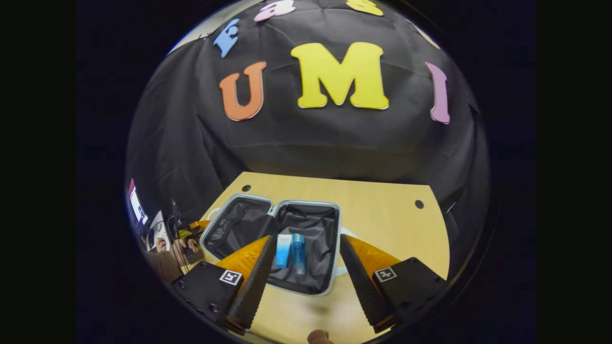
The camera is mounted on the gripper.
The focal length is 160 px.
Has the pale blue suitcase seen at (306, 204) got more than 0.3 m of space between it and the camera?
yes
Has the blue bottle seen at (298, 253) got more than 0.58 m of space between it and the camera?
no
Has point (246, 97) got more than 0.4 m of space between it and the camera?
yes
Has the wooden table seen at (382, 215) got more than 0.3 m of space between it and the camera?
yes
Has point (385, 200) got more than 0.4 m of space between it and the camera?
yes
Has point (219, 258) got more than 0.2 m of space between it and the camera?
yes
